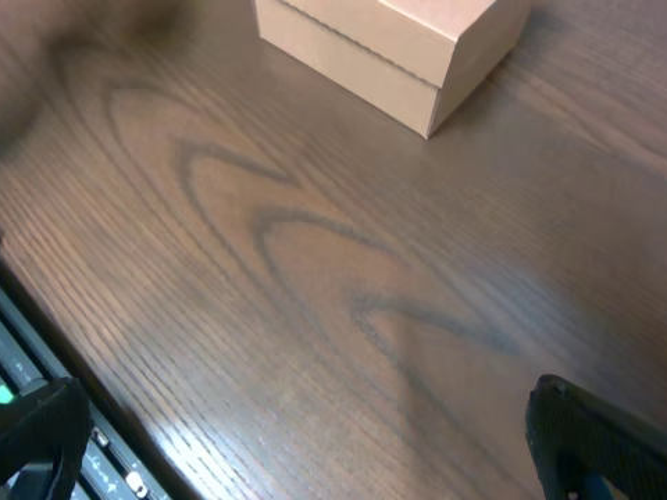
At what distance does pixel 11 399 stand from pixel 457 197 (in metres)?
0.34

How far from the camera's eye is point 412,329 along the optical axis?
1.015 feet

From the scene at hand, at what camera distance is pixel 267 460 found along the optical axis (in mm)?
277

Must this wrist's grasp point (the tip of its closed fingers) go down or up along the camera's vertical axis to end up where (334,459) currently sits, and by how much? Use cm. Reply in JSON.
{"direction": "down", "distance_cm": 9.4}

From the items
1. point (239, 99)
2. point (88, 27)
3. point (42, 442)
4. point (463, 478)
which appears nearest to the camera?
point (42, 442)

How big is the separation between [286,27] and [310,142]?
4.07 inches

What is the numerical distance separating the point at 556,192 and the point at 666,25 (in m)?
0.21

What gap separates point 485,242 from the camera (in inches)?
13.17

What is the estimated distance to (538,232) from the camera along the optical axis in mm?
337

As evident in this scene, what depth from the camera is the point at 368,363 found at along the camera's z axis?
0.986 ft

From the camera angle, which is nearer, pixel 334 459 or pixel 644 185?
pixel 334 459

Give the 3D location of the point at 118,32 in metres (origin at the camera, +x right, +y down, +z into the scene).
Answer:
(-0.214, -0.217, 0.432)

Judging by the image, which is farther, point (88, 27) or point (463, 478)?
point (88, 27)

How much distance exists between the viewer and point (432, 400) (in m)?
0.29

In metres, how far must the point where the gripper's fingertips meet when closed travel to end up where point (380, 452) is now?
0.21

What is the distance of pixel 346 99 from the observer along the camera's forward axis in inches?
15.39

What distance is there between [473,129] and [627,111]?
0.13 meters

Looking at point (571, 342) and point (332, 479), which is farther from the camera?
point (571, 342)

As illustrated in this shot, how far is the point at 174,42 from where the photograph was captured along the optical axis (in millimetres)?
424

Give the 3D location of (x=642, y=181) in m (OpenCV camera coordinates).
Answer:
(0.233, -0.052, 0.353)

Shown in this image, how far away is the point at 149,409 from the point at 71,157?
0.747 ft

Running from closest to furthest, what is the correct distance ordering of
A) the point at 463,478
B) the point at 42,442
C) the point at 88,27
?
the point at 42,442 < the point at 463,478 < the point at 88,27

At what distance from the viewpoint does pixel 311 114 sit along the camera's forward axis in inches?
15.16

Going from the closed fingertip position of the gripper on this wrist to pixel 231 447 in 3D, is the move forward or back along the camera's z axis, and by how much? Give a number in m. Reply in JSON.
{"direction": "forward", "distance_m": 0.186}

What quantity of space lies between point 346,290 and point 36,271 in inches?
9.35

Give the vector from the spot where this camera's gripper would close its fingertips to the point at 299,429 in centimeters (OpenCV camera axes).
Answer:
(-1.5, 7.9, 19.0)

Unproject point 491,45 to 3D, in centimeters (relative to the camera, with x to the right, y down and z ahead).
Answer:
(11.8, -15.4, 34.3)
